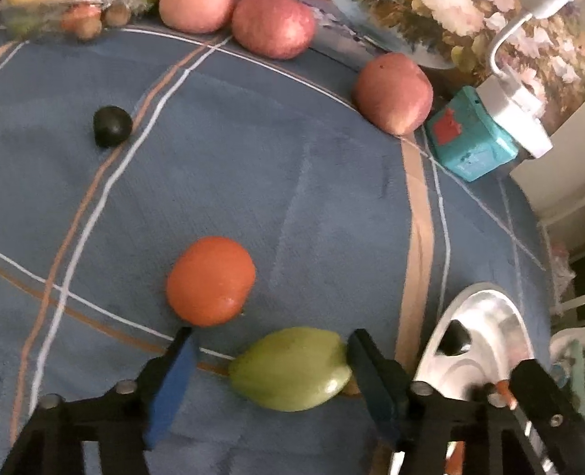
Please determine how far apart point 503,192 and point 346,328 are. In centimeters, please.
About 39.6 centimeters, straight-line.

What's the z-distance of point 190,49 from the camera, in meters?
Close to 0.187 meters.

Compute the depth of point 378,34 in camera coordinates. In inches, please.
Approximately 9.4 inches.

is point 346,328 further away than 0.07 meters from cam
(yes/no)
Yes

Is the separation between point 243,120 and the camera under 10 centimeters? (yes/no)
No

